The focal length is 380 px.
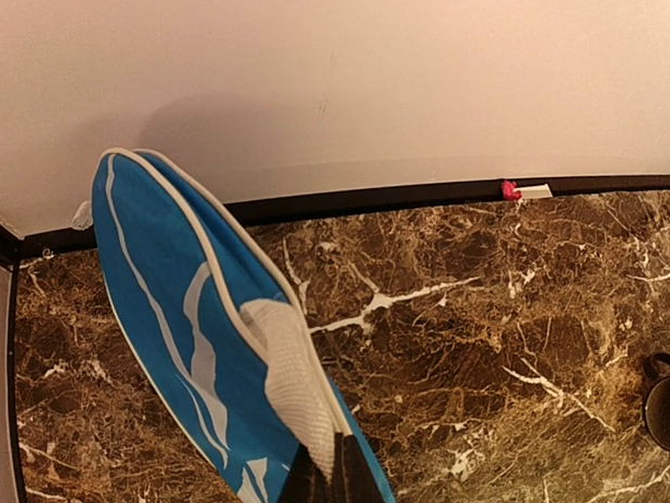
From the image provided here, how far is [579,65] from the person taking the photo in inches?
9.56

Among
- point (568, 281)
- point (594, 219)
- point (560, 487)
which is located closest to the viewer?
point (560, 487)

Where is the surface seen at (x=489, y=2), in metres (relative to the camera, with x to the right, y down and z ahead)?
(0.099, -0.157, 0.188)

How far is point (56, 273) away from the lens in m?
0.292

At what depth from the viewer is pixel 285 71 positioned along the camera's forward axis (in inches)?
8.78

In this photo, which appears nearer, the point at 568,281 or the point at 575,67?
the point at 575,67

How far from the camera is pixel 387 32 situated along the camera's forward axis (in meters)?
0.206

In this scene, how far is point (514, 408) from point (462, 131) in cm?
25.5

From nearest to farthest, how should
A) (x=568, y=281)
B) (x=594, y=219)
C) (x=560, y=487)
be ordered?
(x=560, y=487) < (x=568, y=281) < (x=594, y=219)

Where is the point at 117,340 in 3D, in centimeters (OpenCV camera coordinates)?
(-18.7, 7.7, 28.0)

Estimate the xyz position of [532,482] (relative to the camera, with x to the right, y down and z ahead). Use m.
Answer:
(0.186, 0.214, 0.270)

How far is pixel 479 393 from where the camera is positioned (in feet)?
0.981

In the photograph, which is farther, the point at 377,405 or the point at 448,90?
the point at 377,405

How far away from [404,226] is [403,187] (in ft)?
0.160

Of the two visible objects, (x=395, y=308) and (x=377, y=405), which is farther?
(x=395, y=308)

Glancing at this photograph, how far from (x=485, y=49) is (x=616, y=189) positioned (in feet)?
1.173

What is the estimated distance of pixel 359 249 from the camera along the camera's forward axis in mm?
337

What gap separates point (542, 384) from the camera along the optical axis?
1.006 feet

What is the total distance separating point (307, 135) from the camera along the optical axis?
0.937 feet

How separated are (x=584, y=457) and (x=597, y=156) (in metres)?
0.353

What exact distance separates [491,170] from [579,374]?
23.9 centimetres

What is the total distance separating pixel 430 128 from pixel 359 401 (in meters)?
0.235

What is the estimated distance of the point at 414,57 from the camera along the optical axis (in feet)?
0.750
